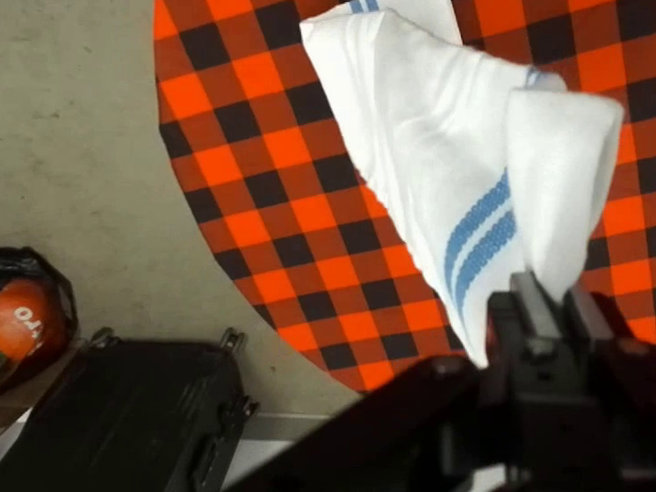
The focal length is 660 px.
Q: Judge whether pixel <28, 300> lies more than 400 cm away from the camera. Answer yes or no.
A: No
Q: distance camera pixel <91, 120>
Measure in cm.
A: 159.7 cm
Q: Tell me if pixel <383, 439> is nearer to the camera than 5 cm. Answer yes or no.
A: No
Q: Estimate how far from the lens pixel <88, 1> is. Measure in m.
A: 1.442 m
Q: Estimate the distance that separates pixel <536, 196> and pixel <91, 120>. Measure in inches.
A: 62.3 in
